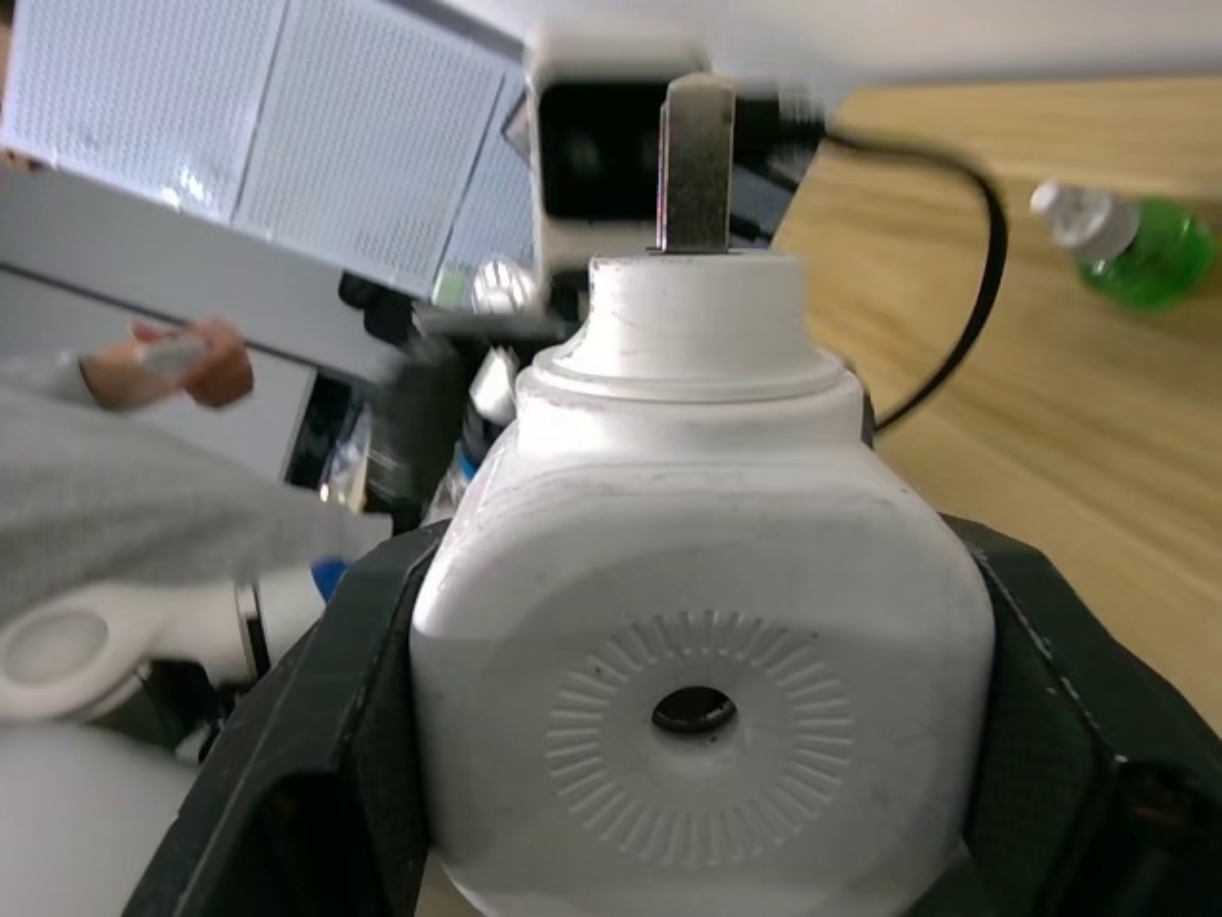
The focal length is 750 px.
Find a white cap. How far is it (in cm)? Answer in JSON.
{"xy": [1093, 220], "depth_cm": 29.8}
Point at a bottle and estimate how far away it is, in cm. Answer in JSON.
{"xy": [1142, 253], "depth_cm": 30.6}
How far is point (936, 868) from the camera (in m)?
0.08
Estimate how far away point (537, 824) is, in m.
0.08
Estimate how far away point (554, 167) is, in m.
0.19
